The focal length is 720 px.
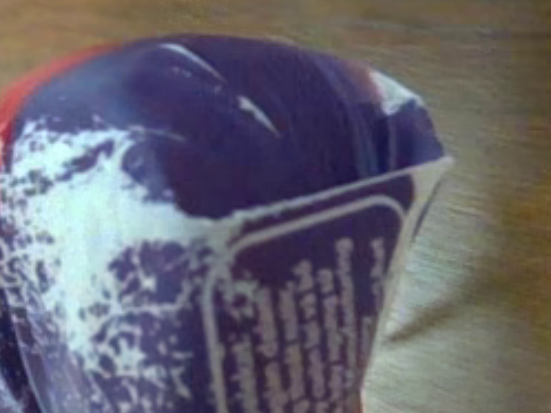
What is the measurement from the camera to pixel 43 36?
25.5 cm

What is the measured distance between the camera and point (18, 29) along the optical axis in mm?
271

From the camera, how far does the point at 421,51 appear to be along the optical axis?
0.458 feet

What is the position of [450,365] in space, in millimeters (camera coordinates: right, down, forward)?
(36, 34, 153)

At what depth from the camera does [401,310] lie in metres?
0.16

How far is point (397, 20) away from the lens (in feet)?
0.47

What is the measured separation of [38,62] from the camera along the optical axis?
265mm

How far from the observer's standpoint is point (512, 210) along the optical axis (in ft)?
0.44

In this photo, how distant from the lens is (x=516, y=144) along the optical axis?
0.426 feet

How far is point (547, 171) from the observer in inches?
4.99
